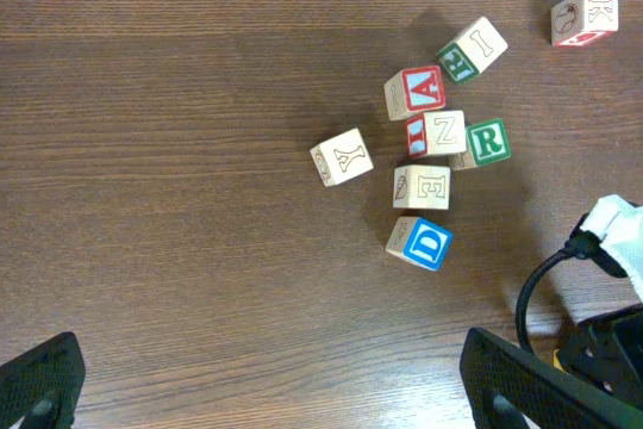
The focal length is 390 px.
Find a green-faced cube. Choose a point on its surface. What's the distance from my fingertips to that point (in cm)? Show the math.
Where the fingertips would meet: pixel (270, 352), depth ≈ 9.5 cm
Green-faced cube: pixel (489, 150), depth ≈ 28.0 cm
Forward = object depth − fingertip depth = 28.0 − 9.5 = 18.5 cm
Right of the fingertips ≈ 15.8 cm
Down from the fingertips ≈ -8.1 cm
Total distance = √(forward² + right² + down²) = √(18.5² + 15.8² + (-8.1)²) = 25.6 cm
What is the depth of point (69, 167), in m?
0.273
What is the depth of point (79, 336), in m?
0.275
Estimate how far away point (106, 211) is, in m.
0.277
